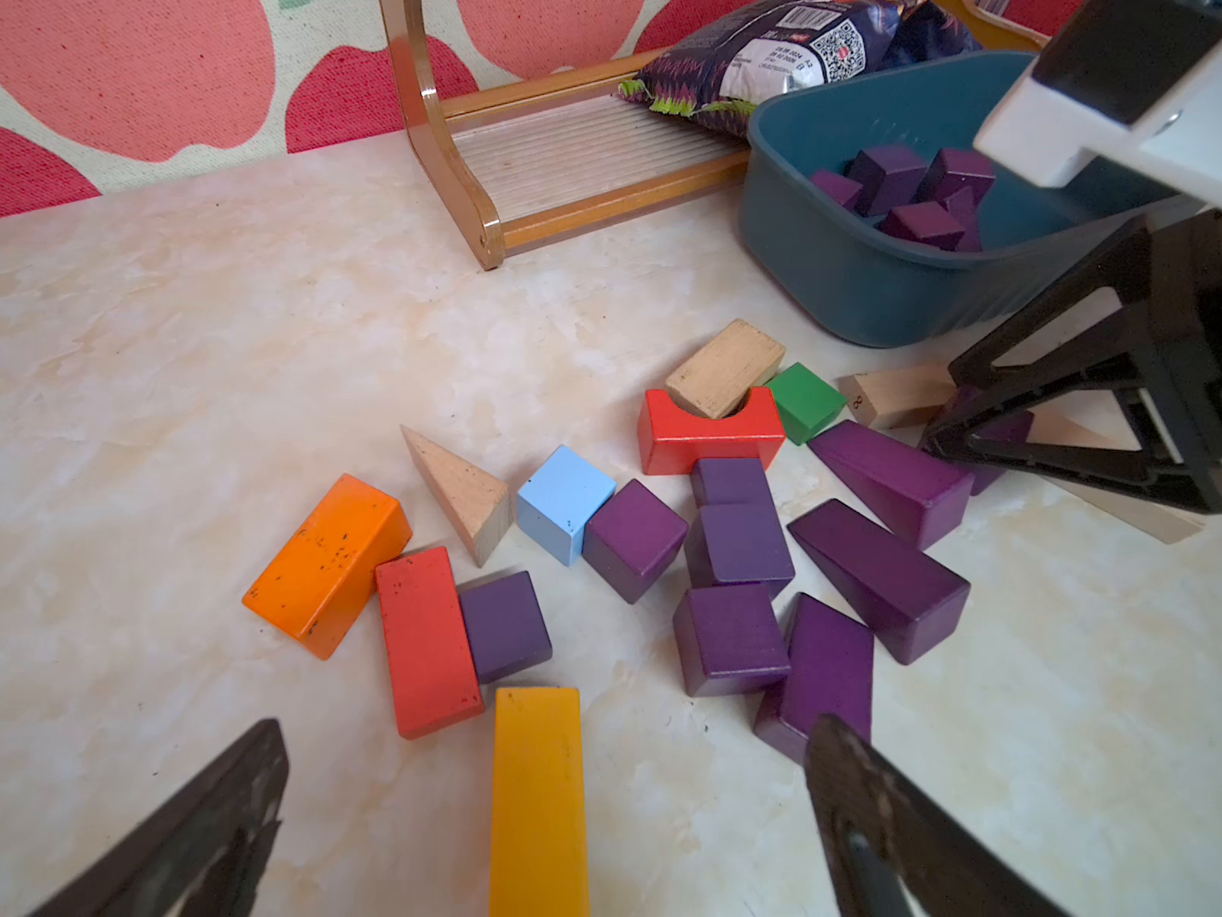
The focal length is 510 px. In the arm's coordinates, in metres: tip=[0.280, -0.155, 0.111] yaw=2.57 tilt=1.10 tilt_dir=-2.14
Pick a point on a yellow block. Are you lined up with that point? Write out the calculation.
Yellow block: pixel (541, 848)
Spot straight below the gripper: (544, 785)
Offset right in the picture ≈ -0.002 m
Offset up in the picture ≈ -0.016 m
Picture right, in the arm's axes = (cos(yaw), sin(yaw)) = (cos(2.57), sin(2.57)) = (-0.841, 0.541)
Picture up, in the arm's axes = (-sin(yaw), cos(yaw)) = (-0.541, -0.841)
Move = offset right × picture right + offset up × picture up = -0.002 × (-0.841, 0.541) + (-0.016) × (-0.541, -0.841) = (0.010, 0.012) m
New position = tip + move = (0.280, -0.155) + (0.010, 0.012) = (0.290, -0.143) m
Distance to move = √(0.010² + 0.012²) = 0.016 m
Lined up (within 0.02 m)? 0.016 < 0.02, so yes
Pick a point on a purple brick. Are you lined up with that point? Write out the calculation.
Purple brick: pixel (907, 597)
Spot straight below the gripper: (544, 785)
Offset right in the picture ≈ 0.136 m
Offset up in the picture ≈ 0.054 m
Picture right, in the arm's axes = (cos(yaw), sin(yaw)) = (cos(2.57), sin(2.57)) = (-0.841, 0.541)
Picture up, in the arm's axes = (-sin(yaw), cos(yaw)) = (-0.541, -0.841)
Move = offset right × picture right + offset up × picture up = 0.136 × (-0.841, 0.541) + 0.054 × (-0.541, -0.841) = (-0.144, 0.028) m
New position = tip + move = (0.280, -0.155) + (-0.144, 0.028) = (0.136, -0.127) m
Distance to move = √((-0.144)² + 0.028²) = 0.147 m
Lined up (within 0.02 m)? 0.147 ≥ 0.02, so no
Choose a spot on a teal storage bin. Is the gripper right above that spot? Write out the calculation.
Teal storage bin: pixel (887, 291)
Spot straight below the gripper: (544, 785)
Offset right in the picture ≈ 0.171 m
Offset up in the picture ≈ 0.189 m
Picture right, in the arm's axes = (cos(yaw), sin(yaw)) = (cos(2.57), sin(2.57)) = (-0.841, 0.541)
Picture up, in the arm's axes = (-sin(yaw), cos(yaw)) = (-0.541, -0.841)
Move = offset right × picture right + offset up × picture up = 0.171 × (-0.841, 0.541) + 0.189 × (-0.541, -0.841) = (-0.246, -0.066) m
New position = tip + move = (0.280, -0.155) + (-0.246, -0.066) = (0.034, -0.221) m
Distance to move = √((-0.246)² + (-0.066)²) = 0.255 m
Lined up (within 0.02 m)? 0.255 ≥ 0.02, so no
